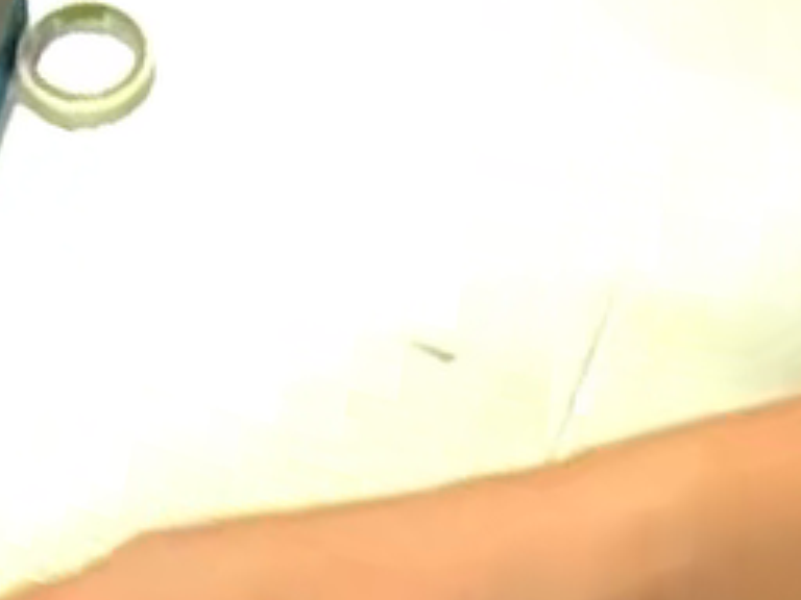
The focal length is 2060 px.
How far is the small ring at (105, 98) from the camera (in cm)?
59.9
